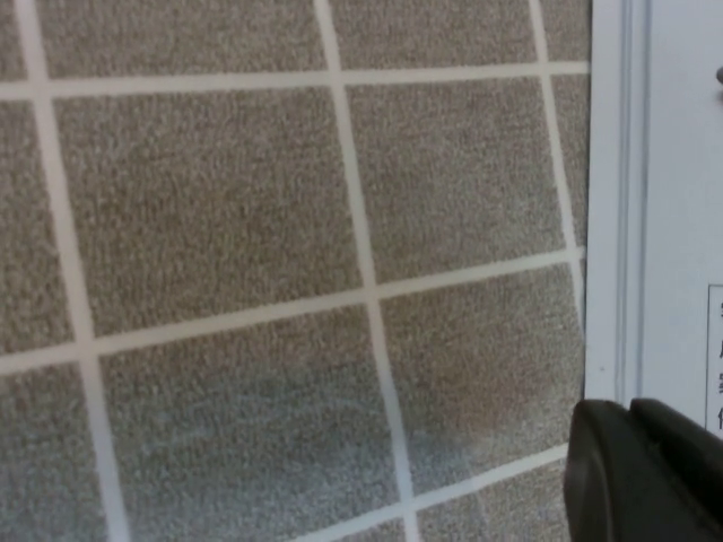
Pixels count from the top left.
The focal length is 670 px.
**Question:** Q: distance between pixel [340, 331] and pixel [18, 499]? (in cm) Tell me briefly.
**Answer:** The Euclidean distance from pixel [340, 331] to pixel [18, 499] measures 6.4 cm.

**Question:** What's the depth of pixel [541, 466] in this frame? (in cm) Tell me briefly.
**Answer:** The estimated depth of pixel [541, 466] from the camera is 15.7 cm.

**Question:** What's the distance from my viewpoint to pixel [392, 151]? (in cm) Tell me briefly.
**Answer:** The camera is separated from pixel [392, 151] by 14.8 cm.

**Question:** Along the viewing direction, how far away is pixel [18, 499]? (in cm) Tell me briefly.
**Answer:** Relative to the camera, pixel [18, 499] sits at a depth of 11.3 cm.

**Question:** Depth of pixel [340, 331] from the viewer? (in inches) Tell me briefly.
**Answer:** Pixel [340, 331] is at a depth of 5.5 in.

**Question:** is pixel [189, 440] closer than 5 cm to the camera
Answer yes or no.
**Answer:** No

